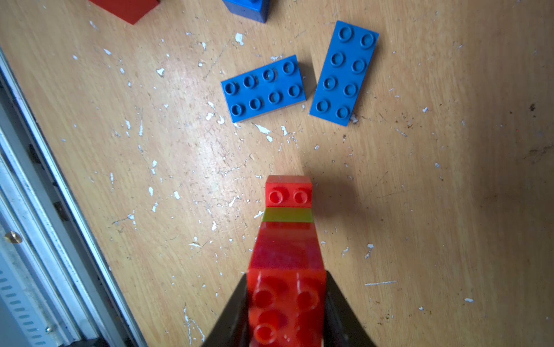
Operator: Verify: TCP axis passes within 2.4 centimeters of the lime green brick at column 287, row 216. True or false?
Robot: True.
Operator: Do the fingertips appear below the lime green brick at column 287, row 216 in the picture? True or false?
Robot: True.
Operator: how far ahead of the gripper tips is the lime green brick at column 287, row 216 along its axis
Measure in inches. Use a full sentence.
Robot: The remaining forward travel before the fingers are even with the lime green brick at column 287, row 216 is 1.2 inches.
